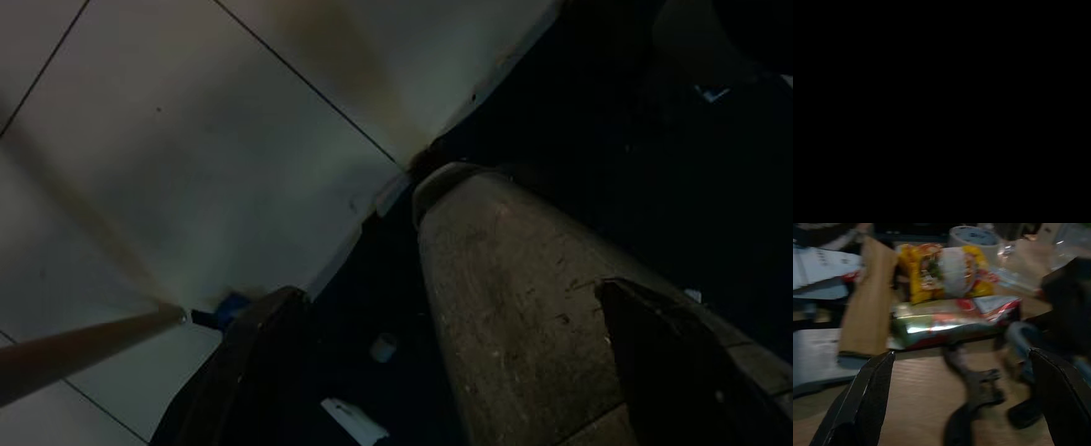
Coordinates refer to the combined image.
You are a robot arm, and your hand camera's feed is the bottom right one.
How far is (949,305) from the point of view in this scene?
24.6 cm

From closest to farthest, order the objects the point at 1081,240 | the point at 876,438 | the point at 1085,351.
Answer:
the point at 876,438 < the point at 1085,351 < the point at 1081,240

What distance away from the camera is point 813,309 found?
0.22m

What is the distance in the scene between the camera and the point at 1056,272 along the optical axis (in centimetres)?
20.4

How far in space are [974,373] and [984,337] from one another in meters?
0.06

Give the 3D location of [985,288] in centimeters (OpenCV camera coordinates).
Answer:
(5.0, -5.4, 26.4)

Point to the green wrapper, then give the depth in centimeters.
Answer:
[949,319], 22.9 centimeters

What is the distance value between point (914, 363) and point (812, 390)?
7.6cm

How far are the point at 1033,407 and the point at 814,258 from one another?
253 millimetres

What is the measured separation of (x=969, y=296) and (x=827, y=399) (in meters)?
0.17

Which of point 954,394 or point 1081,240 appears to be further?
point 1081,240

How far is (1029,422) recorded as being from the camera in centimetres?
16.7

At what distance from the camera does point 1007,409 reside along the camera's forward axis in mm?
173

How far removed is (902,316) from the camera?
22.4 cm

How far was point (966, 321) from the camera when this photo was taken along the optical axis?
0.23 meters

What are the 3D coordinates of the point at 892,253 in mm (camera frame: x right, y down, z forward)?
(-60, -98, 274)

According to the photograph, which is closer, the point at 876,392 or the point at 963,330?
the point at 876,392

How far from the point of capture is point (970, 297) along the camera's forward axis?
10.30 inches
